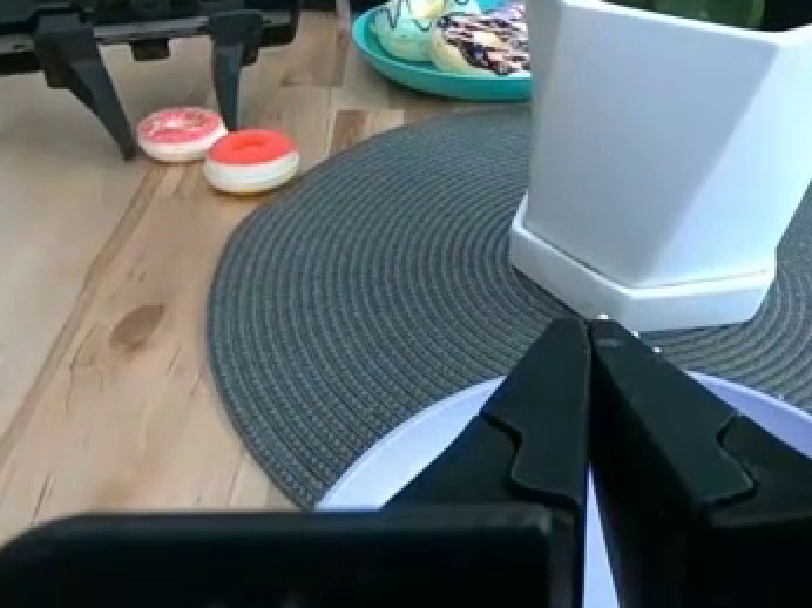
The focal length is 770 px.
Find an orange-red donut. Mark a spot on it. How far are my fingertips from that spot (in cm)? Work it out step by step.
Where the fingertips would meet: pixel (588, 349), depth ≈ 10.9 cm
Orange-red donut: pixel (254, 156), depth ≈ 41.7 cm
Ahead = object depth - fingertip depth = 41.7 - 10.9 = 30.8 cm
Right of the fingertips ≈ -15.2 cm
Down from the fingertips ≈ -5.3 cm
Distance = √(ahead² + right² + down²) = √(30.8² + (-15.2)² + (-5.3)²) = 34.8 cm
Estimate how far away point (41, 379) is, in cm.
29.2
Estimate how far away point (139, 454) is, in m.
0.26
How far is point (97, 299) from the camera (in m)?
0.34
